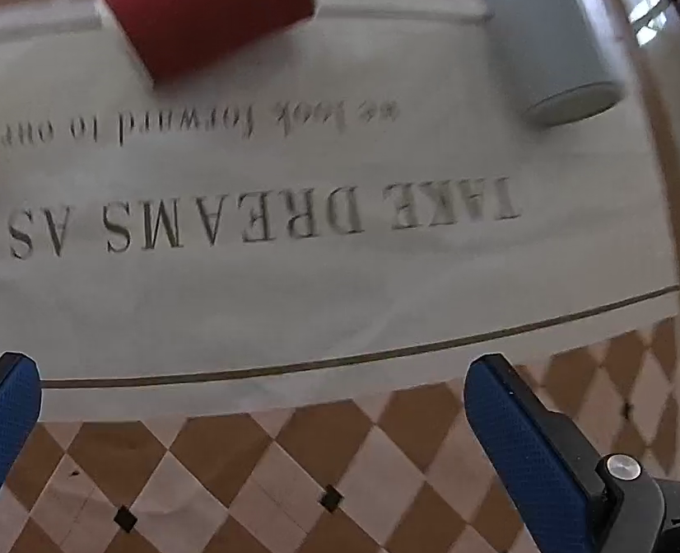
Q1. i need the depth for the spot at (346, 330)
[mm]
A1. The spot at (346, 330) sits 277mm from the camera.

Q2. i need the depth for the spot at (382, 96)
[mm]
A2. The spot at (382, 96) sits 297mm from the camera.

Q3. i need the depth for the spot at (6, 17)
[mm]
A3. The spot at (6, 17) sits 238mm from the camera.

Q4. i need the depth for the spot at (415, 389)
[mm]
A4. The spot at (415, 389) sits 285mm from the camera.

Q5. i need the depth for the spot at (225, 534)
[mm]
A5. The spot at (225, 534) sits 250mm from the camera.

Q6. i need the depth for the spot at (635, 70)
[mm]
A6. The spot at (635, 70) sits 368mm from the camera.

